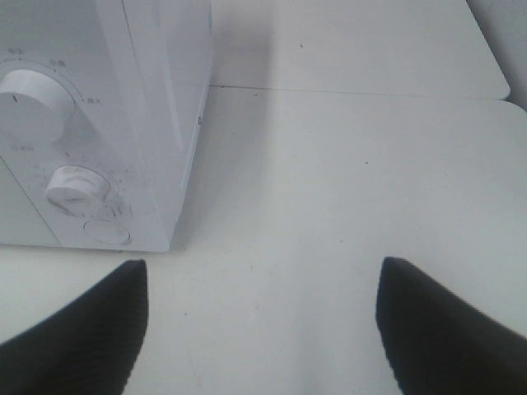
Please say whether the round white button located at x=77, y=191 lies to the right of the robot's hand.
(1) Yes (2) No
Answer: 2
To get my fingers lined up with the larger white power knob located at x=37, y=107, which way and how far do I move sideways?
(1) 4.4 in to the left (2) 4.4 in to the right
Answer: 1
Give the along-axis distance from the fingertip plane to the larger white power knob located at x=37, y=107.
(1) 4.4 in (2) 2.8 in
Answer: 1
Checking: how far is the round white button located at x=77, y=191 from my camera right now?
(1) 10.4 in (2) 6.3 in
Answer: 1
